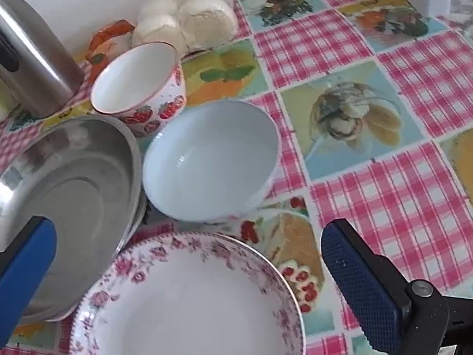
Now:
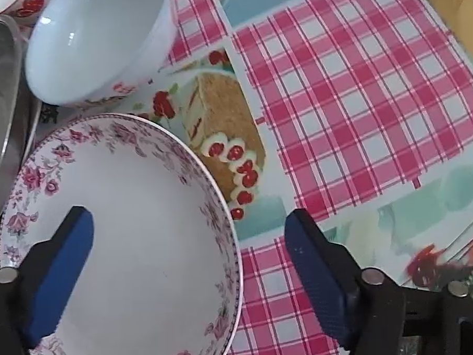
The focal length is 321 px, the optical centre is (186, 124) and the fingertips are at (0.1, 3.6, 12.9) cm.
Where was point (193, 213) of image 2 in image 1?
[265, 315]
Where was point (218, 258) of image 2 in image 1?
[282, 348]
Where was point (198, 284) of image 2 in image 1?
out of view
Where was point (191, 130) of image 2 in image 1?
[270, 254]
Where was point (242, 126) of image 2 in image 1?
[310, 258]
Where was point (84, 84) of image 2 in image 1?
[202, 210]
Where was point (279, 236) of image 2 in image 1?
[326, 336]
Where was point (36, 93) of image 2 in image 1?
[154, 202]
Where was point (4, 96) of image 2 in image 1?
[100, 188]
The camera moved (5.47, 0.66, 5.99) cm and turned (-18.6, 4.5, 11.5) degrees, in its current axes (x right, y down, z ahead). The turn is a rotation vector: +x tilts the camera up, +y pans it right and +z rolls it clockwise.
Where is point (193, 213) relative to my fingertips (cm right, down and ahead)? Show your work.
Same point in image 1: (265, 315)
Lens distortion: too large to triangulate
Depth by eye ≈ 16.4 cm
Right of the camera = (x - centre x) * depth / focal length = (193 - 186) * 16.4 / 321 = 0.4 cm
Down from the camera = (y - centre y) * depth / focal length = (213 - 124) * 16.4 / 321 = 4.5 cm
Offset = (right, down, depth) - fingertips = (0.4, 4.5, 16.4) - (0.1, 3.6, 12.9) = (0.3, 0.9, 3.5) cm
Between the fingers? no
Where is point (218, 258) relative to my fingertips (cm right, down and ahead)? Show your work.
Same point in image 1: (282, 348)
Lens distortion: too large to triangulate
Depth by eye ≈ 14.7 cm
Right of the camera ≈ 1.6 cm
Down from the camera ≈ 6.6 cm
Offset = (right, down, depth) - fingertips = (1.6, 6.6, 14.7) - (0.1, 3.6, 12.9) = (1.5, 3.0, 1.8) cm
Between the fingers? no
